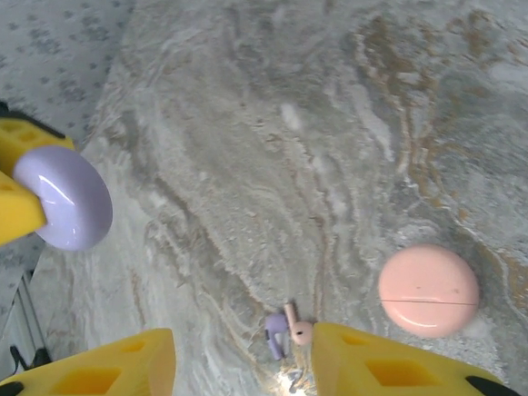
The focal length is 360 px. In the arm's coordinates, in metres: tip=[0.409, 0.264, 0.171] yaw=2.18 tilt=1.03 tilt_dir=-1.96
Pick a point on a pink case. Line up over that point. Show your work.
Pink case: pixel (429, 290)
Going straight down, the gripper lands at: (414, 337)
Gap right in the image ≈ 0.012 m
Gap up in the image ≈ 0.023 m
Image right, in the arm's axes = (cos(yaw), sin(yaw)) = (cos(2.18), sin(2.18)) = (-0.572, 0.820)
Image up, in the arm's axes = (-sin(yaw), cos(yaw)) = (-0.820, -0.572)
Move = gap right × image right + gap up × image up = 0.012 × (-0.572, 0.820) + 0.023 × (-0.820, -0.572) = (-0.026, -0.003) m
Target = tip + move = (0.409, 0.264) + (-0.026, -0.003) = (0.383, 0.261) m
Distance to move = √((-0.026)² + (-0.003)²) = 0.026 m
Already lined up (within 0.02 m)? 0.026 ≥ 0.02, so no
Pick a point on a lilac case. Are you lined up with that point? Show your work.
Lilac case: pixel (69, 207)
Going straight down, the gripper lands at: (414, 337)
Gap right in the image ≈ -0.073 m
Gap up in the image ≈ 0.052 m
Image right, in the arm's axes = (cos(yaw), sin(yaw)) = (cos(2.18), sin(2.18)) = (-0.572, 0.820)
Image up, in the arm's axes = (-sin(yaw), cos(yaw)) = (-0.820, -0.572)
Move = gap right × image right + gap up × image up = -0.073 × (-0.572, 0.820) + 0.052 × (-0.820, -0.572) = (-0.001, -0.090) m
Target = tip + move = (0.409, 0.264) + (-0.001, -0.090) = (0.408, 0.174) m
Distance to move = √((-0.001)² + (-0.090)²) = 0.090 m
Lined up (within 0.02 m)? 0.090 ≥ 0.02, so no
